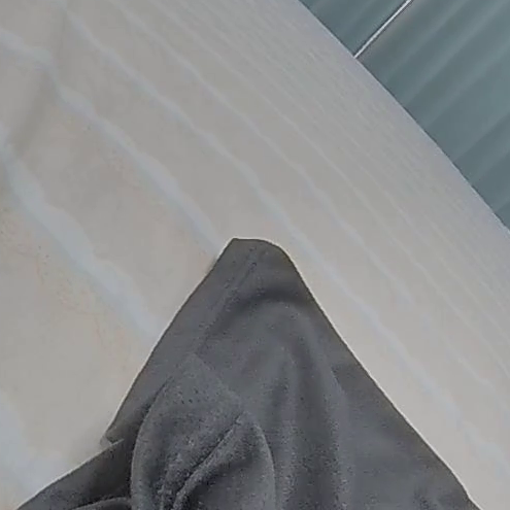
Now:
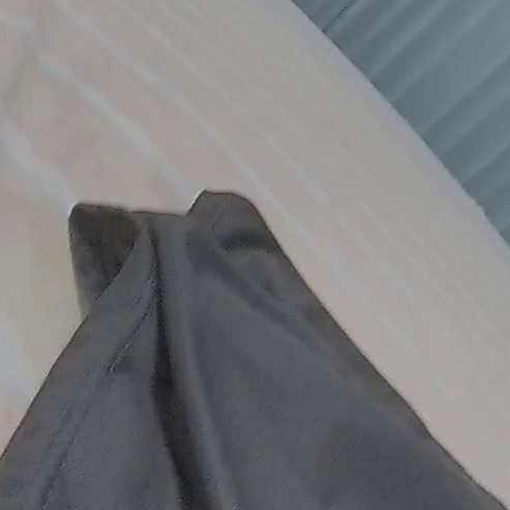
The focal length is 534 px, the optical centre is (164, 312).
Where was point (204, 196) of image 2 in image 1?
[234, 245]
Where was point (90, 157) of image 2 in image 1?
[109, 202]
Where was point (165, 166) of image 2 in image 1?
[191, 209]
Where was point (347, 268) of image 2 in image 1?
[384, 315]
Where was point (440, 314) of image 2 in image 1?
[478, 360]
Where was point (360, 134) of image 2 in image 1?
[395, 165]
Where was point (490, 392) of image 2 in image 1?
out of view
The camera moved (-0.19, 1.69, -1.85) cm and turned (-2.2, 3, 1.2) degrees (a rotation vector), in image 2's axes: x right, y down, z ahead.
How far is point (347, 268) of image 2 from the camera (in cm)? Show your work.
Same point in image 1: (384, 315)
Lens distortion: too large to triangulate
Estimated depth ≈ 35.6 cm
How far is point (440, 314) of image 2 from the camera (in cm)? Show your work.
Same point in image 1: (478, 360)
Lens distortion: too large to triangulate
Estimated depth ≈ 43.8 cm
